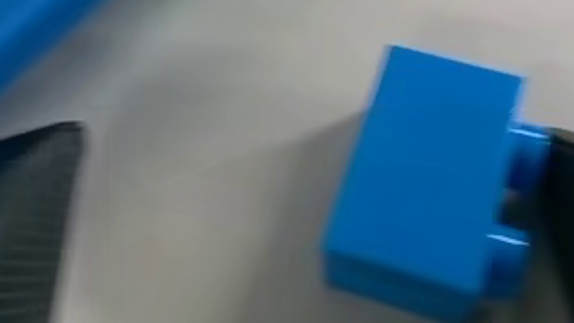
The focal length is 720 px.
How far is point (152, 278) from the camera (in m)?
0.10
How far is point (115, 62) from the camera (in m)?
0.12
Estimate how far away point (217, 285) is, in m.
0.10
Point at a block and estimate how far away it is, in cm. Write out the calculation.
Position in the image: (427, 181)
Edges: (408, 310), (471, 65)
Span in the image = sqrt((471 - 408)^2 + (310 - 65)^2) = 253 px
Real span ≈ 3.3 cm
Distance = focal length * real span / span in the image = 720 * 3.3 / 253 = 9.4 cm
